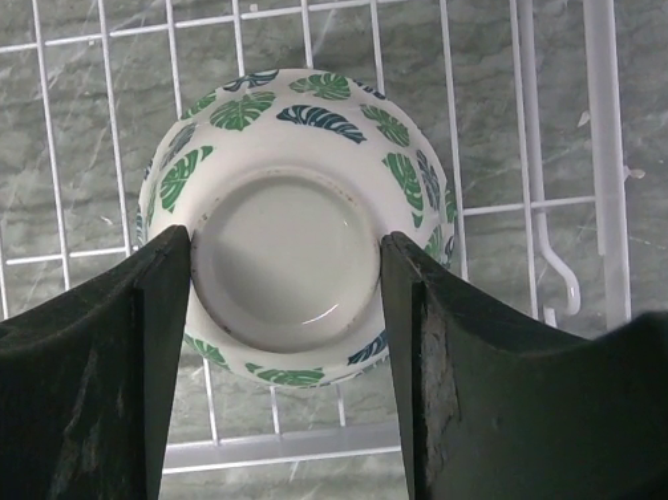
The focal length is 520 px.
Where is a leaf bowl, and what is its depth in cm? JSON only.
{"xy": [287, 171], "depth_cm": 14.5}
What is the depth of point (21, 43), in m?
0.249
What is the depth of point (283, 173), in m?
0.145
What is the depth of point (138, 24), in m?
0.246
